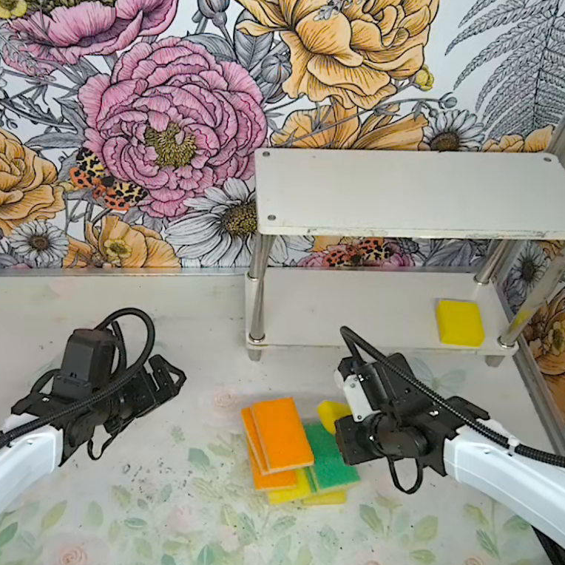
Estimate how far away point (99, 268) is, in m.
1.29
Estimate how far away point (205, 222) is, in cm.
119.1
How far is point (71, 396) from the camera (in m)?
0.68
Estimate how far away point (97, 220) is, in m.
1.19
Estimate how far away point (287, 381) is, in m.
1.05
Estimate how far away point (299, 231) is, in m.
0.82
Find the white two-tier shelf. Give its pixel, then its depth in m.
(296, 308), 1.082 m
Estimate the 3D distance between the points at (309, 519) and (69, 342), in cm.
48.6
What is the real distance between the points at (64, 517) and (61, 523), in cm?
1.3
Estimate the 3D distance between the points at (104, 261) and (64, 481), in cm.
53.6
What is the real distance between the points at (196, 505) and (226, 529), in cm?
6.3
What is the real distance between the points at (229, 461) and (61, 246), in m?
0.62
